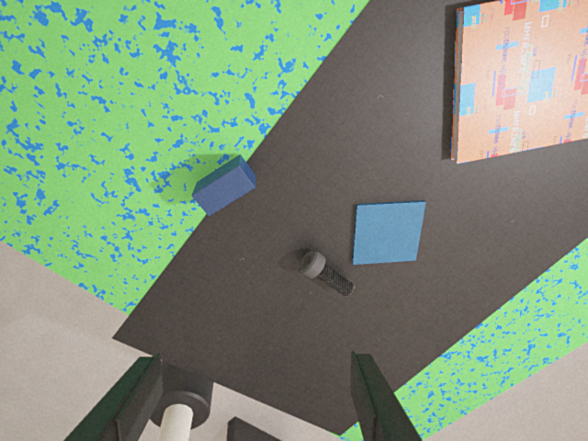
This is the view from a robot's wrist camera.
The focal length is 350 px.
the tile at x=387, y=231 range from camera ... 424 millimeters.
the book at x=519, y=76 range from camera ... 346 millimeters.
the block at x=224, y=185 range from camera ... 341 millimeters.
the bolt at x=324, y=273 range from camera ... 420 millimeters.
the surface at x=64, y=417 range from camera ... 1526 millimeters.
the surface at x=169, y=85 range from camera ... 334 millimeters.
